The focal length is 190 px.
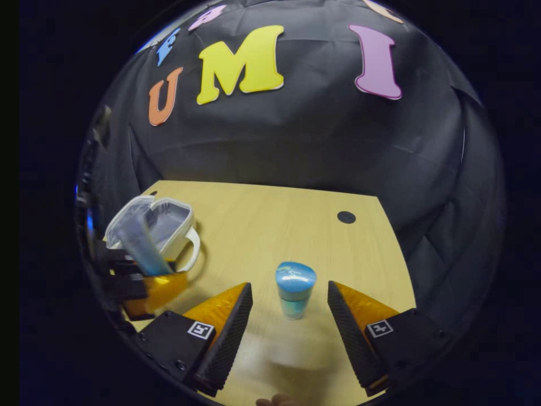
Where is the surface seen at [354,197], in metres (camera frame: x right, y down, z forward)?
(0.281, -0.026, 0.581)

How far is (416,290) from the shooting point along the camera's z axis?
2.145 ft

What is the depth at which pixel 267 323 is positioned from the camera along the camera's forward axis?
10.01 inches

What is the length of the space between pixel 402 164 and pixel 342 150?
233 millimetres

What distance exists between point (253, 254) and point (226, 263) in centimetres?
6.7

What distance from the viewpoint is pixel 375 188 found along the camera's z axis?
0.615 m

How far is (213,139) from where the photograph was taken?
2.166 feet

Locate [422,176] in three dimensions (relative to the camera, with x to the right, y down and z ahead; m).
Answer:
(0.566, -0.135, 0.522)

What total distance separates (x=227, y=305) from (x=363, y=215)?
0.491 meters

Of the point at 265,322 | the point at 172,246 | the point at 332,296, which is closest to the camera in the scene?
the point at 332,296

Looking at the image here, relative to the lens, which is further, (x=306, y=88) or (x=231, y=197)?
(x=231, y=197)

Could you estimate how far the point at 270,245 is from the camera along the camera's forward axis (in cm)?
42.5

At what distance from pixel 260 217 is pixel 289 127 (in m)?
0.348

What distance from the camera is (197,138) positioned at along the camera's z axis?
2.199 feet

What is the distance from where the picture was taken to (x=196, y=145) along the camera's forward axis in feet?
2.254

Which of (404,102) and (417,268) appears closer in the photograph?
(404,102)

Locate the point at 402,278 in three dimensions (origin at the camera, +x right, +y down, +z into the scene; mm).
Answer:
(277, 175, 287)

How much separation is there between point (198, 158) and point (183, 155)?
0.252ft

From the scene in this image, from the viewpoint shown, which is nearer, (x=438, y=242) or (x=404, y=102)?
(x=404, y=102)

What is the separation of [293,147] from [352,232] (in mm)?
370

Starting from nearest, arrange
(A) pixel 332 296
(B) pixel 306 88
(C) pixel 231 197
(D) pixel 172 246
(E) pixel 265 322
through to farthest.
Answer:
(A) pixel 332 296 < (E) pixel 265 322 < (D) pixel 172 246 < (B) pixel 306 88 < (C) pixel 231 197

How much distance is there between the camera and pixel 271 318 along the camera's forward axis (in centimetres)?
26.3

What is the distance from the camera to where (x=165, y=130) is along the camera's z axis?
658 millimetres
